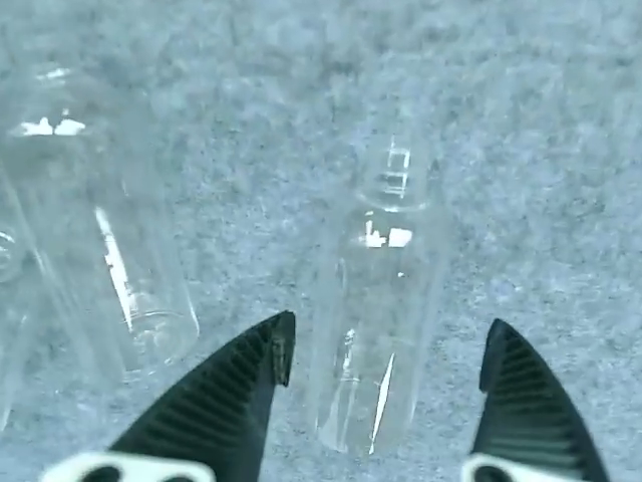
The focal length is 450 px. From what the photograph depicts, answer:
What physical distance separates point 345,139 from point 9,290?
0.152 meters

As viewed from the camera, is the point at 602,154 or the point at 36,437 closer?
the point at 602,154

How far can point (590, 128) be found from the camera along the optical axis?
147mm

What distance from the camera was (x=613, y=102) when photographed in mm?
143

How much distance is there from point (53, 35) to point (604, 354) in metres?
0.231

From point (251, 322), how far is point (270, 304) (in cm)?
1.2

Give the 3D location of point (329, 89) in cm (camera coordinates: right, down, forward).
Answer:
(-0.1, -4.9, 14.6)

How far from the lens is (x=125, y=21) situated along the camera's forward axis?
141 millimetres

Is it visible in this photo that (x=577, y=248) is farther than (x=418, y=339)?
No

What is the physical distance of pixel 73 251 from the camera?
0.176 metres

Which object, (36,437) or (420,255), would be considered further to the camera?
(36,437)

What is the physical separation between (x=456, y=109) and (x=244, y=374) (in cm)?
10.4

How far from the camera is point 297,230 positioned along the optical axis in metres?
0.167

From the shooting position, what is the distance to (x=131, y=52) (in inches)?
5.68

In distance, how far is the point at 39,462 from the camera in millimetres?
231

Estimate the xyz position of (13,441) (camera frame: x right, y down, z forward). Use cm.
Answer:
(-16.0, 10.0, 22.5)

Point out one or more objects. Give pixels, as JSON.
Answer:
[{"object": "clear plastic bottle", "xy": [386, 252]}]

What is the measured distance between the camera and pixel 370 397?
0.200 metres
